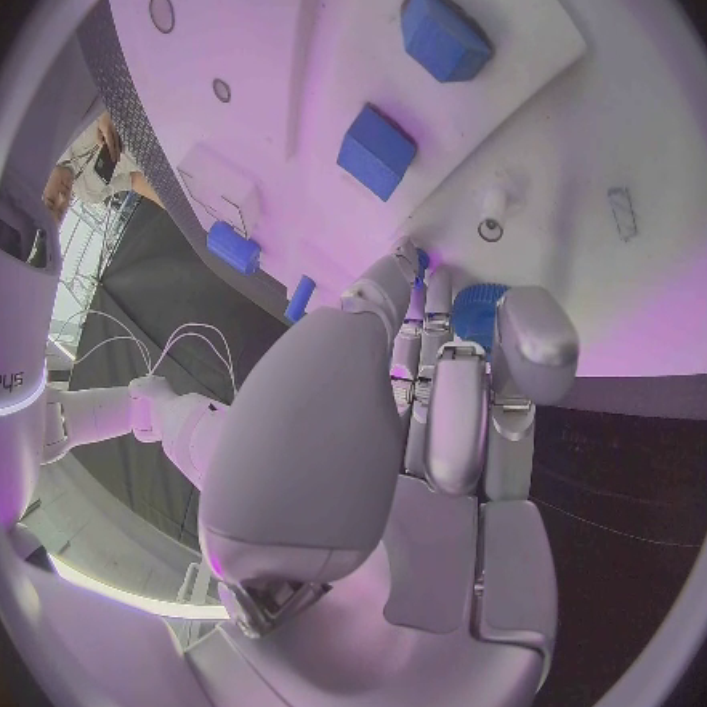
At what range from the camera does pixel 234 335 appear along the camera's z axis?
3.731 feet

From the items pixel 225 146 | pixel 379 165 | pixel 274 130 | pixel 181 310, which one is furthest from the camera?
pixel 181 310

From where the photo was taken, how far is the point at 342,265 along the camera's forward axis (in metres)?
0.170

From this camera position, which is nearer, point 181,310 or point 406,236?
point 406,236

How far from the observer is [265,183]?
0.126 metres

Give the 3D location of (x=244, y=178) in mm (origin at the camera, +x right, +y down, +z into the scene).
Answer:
(-79, -99, 124)

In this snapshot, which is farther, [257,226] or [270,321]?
[270,321]

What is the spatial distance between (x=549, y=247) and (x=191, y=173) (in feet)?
0.730

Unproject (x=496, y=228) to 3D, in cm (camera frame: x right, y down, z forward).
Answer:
(5.1, -3.6, 6.2)

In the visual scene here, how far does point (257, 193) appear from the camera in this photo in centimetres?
13.9

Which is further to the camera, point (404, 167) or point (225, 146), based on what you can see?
point (225, 146)

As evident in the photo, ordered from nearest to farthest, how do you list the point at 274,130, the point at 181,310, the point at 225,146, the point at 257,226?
the point at 274,130
the point at 225,146
the point at 257,226
the point at 181,310

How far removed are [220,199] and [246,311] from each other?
3.600ft

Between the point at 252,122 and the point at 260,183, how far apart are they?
0.174 feet

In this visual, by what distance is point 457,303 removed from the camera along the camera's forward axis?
0.404ft

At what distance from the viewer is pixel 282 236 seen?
0.182m

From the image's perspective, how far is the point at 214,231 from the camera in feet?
0.669

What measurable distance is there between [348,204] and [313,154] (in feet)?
0.095

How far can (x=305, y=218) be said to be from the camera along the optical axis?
0.141 m

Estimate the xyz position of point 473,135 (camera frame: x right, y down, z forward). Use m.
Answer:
(0.036, -0.053, 0.046)

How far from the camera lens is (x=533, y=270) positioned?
0.257 ft

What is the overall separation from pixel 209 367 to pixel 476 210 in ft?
4.334

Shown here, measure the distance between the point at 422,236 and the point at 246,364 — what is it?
1168 mm
